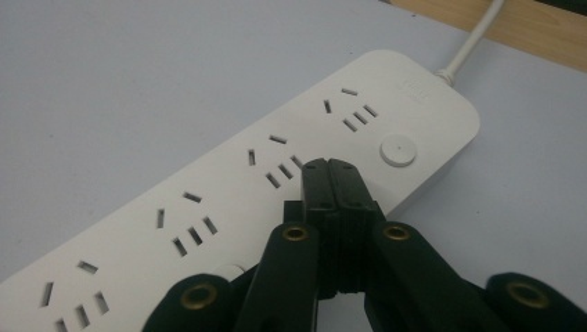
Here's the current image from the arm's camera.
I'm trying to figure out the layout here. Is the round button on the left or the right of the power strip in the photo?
right
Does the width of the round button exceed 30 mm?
No.
